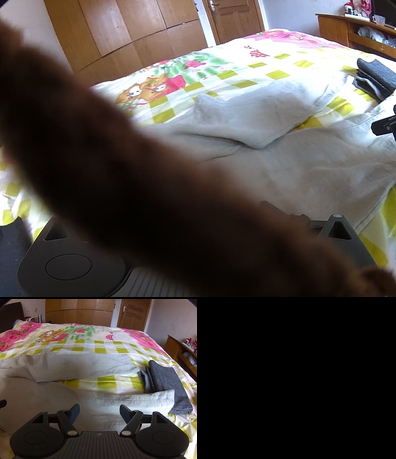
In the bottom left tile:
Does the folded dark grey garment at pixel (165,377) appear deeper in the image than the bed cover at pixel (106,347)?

no

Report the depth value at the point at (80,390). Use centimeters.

Roughly 25.2 cm.

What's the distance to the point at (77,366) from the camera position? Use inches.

Close to 12.6 in.

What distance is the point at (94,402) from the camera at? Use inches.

About 9.1 in.

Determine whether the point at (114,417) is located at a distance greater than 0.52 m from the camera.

no

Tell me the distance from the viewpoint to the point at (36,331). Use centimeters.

Estimated at 72.3 cm.

